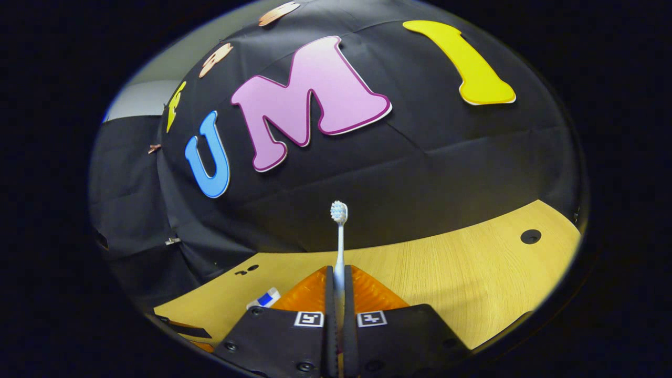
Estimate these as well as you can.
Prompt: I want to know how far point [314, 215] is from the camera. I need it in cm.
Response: 43.9

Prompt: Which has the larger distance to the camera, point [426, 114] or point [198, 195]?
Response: point [198, 195]

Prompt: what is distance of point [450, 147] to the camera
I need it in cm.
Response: 26.1

